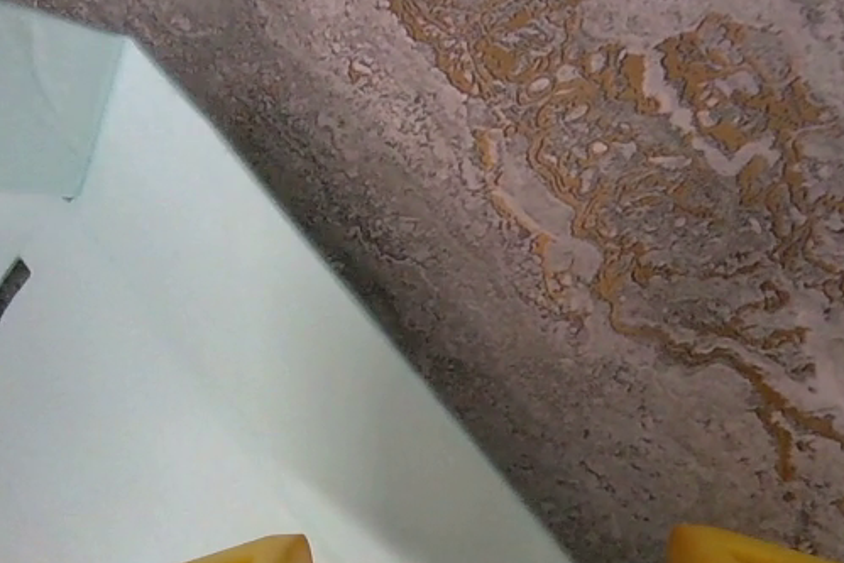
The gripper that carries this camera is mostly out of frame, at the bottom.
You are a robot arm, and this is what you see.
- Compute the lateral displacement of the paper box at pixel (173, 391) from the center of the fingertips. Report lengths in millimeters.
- Left by 60mm
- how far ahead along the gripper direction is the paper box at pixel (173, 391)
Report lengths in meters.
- 0.037m
